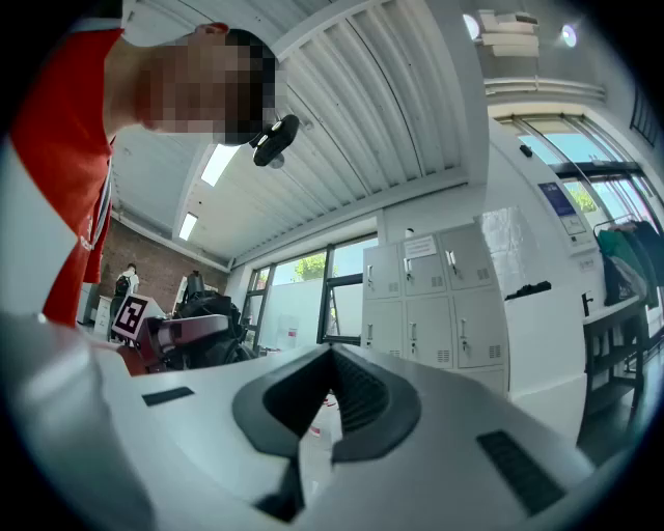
Next, the distance between the lockers located at (436,302) and the spot at (374,301). (in metres)
0.41 meters
Next, the distance between the spot at (321,173) and the spot at (407,270). (in metres)
1.59 meters
Next, the distance between the spot at (295,201) and the spot at (230,193). (in metres)
1.05 meters
